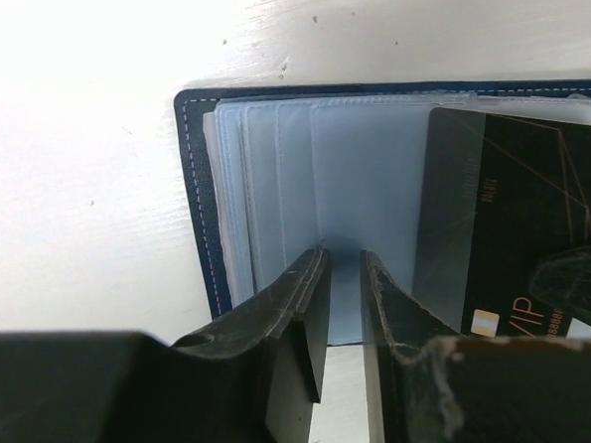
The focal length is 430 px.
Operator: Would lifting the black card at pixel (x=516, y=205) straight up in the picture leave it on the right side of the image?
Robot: yes
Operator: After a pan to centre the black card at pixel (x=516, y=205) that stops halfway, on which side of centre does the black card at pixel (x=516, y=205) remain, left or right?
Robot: right
